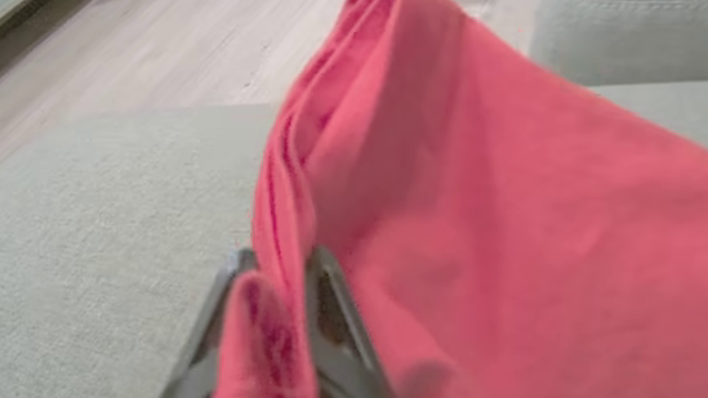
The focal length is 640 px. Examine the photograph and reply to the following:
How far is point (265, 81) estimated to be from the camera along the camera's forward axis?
1.224 meters

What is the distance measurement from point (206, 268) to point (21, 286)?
0.395 ft

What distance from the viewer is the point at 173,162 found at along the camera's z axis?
37.3 cm

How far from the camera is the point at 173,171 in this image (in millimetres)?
361

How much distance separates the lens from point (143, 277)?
0.932 ft

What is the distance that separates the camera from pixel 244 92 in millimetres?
1223

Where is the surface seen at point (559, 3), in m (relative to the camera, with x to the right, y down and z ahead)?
(0.141, -0.136, 0.464)

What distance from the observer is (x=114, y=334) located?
0.260 metres

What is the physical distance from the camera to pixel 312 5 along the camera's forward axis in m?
1.407

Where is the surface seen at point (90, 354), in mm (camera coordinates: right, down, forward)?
(-111, 66, 255)

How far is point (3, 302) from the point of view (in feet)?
1.019

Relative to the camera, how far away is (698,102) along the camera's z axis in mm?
280

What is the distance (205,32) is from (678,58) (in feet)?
4.210

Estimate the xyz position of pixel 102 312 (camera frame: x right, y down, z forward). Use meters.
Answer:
(-0.113, 0.051, 0.274)
